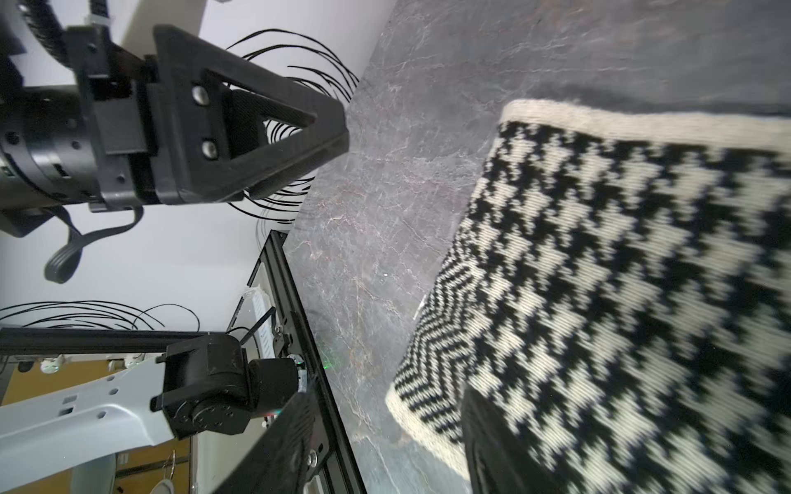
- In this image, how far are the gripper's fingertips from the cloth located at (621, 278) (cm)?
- Looks like 13.8 centimeters.
